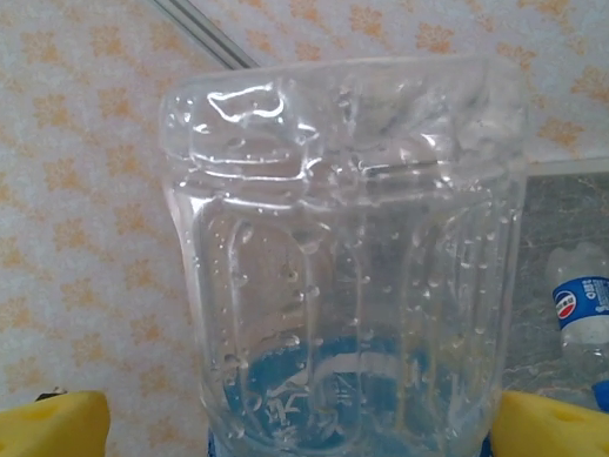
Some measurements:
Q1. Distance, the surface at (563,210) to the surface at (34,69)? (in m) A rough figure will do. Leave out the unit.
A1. 0.75

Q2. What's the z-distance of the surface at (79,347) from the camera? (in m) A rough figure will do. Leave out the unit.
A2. 0.72

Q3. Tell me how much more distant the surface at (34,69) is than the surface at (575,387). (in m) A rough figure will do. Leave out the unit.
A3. 0.24

